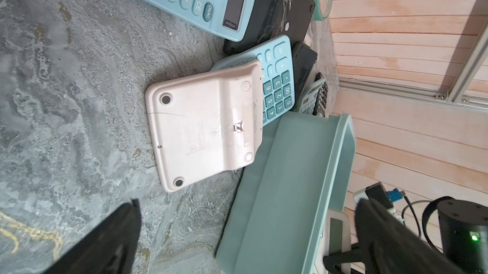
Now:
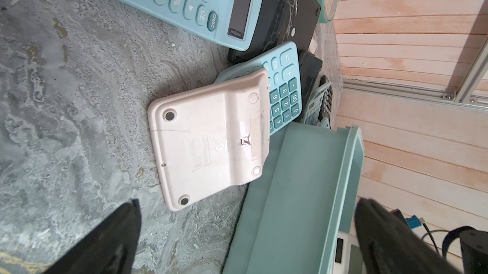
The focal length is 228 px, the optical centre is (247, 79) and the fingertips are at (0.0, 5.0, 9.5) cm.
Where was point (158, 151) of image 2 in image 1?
[154, 133]
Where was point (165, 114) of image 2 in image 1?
[162, 98]
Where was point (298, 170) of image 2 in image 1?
[290, 158]
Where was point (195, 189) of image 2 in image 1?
[189, 172]
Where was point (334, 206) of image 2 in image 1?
[323, 190]
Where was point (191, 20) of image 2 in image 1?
[188, 9]
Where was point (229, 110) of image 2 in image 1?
[223, 96]
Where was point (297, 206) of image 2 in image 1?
[288, 192]
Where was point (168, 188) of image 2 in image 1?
[163, 169]
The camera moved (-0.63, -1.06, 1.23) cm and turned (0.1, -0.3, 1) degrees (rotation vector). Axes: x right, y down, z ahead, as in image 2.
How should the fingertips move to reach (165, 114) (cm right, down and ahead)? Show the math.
Same point in image 1: (162, 98)
Lens distortion: small
Corrected for the turn = (162, 98) rotated by (-0.1, 0.3, -1) degrees = (164, 100)
Shift in y = 100 - 114 = -14 px
Pixels from centre = 100 - 79 = 21 px
Depth = (focal length × move down - pixels from centre × move ahead) / shift = (228 × (-1.06) - 21 × 1.23) / (-14) = (-241.68 - 25.83) / (-14) = -267.51 / (-14) = 19.1 cm
Right of the camera ≈ -6.8 cm
Down from the camera ≈ 2.7 cm
From the fingertips = (right, down, depth) - fingertips = (-6.8, 2.7, 19.1) - (0.0, 5.0, 9.5) = (-6.8, -2.3, 9.6) cm
If I closed now, would that point be between the fingertips? no
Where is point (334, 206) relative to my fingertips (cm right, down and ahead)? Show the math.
Same point in image 1: (323, 190)
Lens distortion: small, but non-square pixels can throw off triangulation
Depth by eye ≈ 28.8 cm
Right of the camera ≈ 11.0 cm
Down from the camera ≈ 14.9 cm
From the fingertips = (right, down, depth) - fingertips = (11.0, 14.9, 28.8) - (0.0, 5.0, 9.5) = (11.0, 9.9, 19.3) cm
If I closed now, would that point be between the fingertips? no
